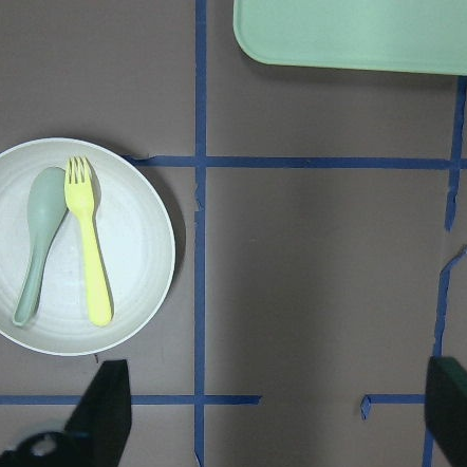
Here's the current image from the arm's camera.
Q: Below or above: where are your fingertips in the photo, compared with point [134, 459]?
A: above
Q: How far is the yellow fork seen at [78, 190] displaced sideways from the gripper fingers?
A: 16.3 centimetres left
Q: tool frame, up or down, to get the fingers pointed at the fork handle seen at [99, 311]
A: down
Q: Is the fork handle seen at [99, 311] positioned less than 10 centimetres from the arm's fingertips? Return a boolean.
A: false
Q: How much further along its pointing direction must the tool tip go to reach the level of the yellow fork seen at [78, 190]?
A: approximately 29.2 centimetres
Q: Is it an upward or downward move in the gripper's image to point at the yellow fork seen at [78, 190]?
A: up
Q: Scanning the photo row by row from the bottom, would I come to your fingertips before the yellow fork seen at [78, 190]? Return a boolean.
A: true
